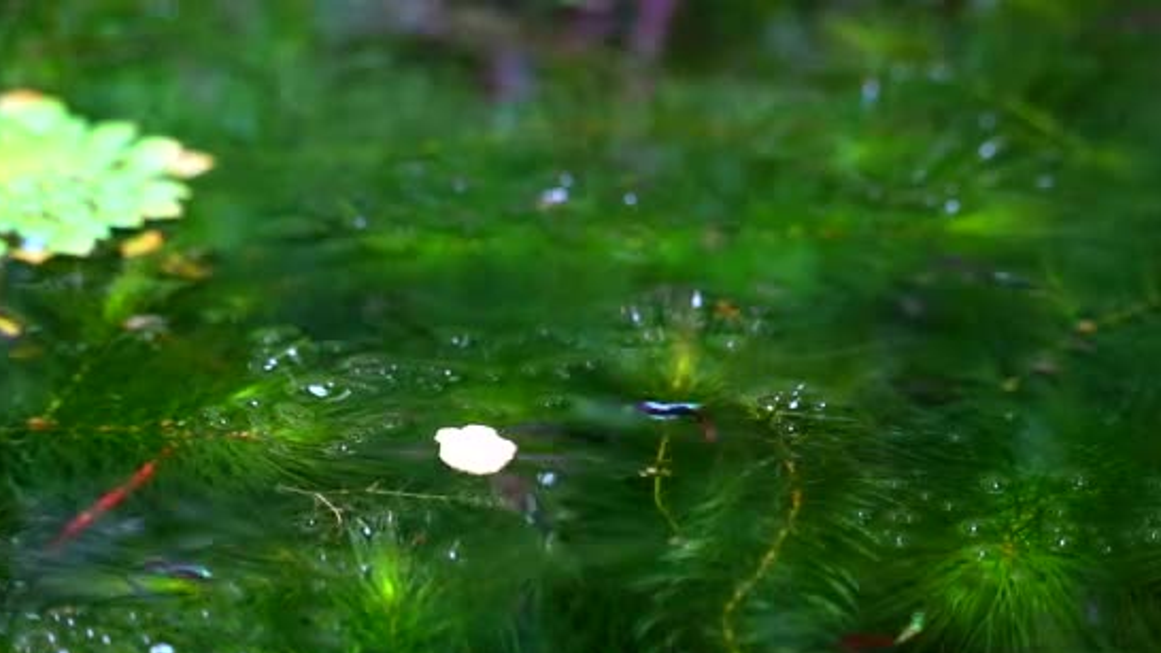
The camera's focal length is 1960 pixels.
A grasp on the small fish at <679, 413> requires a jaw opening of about 0.4 cm.
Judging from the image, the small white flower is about 2.1 cm long.
